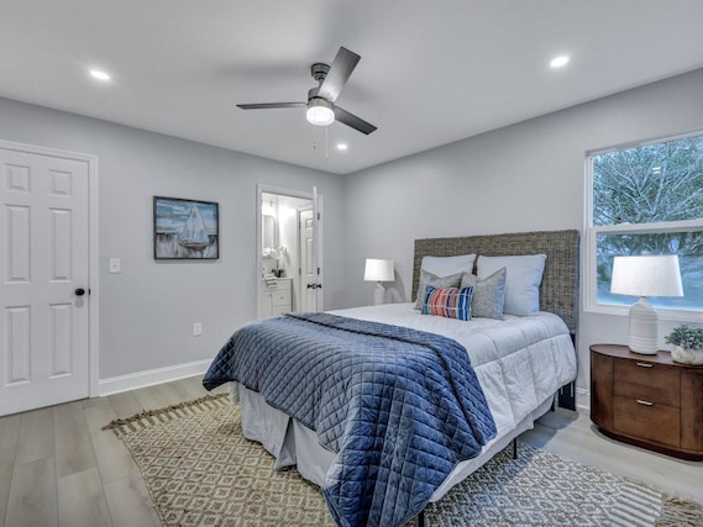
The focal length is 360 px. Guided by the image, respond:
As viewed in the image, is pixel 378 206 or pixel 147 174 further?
pixel 378 206

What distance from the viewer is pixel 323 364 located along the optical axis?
175cm

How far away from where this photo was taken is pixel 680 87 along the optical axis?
2386 mm

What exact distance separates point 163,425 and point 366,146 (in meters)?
3.18

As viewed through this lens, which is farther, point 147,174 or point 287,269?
point 287,269

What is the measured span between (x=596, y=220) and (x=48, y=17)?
382 centimetres

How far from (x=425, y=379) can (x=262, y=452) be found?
1.34m

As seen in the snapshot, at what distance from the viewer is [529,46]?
82.5 inches

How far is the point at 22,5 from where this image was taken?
6.16ft

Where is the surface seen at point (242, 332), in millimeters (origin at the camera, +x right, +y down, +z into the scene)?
(-738, 473, 2472)

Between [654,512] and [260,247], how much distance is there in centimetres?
393

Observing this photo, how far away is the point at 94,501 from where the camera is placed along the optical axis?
1838 mm

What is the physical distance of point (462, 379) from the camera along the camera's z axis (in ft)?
5.41

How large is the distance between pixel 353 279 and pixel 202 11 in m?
3.61

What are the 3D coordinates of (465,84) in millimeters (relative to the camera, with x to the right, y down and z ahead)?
(832, -1304, 2568)

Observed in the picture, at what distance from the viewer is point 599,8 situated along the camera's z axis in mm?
1768

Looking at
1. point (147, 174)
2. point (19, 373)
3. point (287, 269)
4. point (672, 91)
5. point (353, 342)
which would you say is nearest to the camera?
point (353, 342)

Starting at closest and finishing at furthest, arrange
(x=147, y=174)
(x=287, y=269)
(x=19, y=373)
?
1. (x=19, y=373)
2. (x=147, y=174)
3. (x=287, y=269)

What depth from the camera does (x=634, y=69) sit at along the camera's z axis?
2314 mm

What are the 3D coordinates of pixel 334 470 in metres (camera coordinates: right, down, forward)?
(-0.06, 0.77, 1.33)

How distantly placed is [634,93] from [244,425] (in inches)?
146

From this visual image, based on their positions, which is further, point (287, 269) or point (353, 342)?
point (287, 269)

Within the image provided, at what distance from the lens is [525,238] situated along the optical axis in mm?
3133
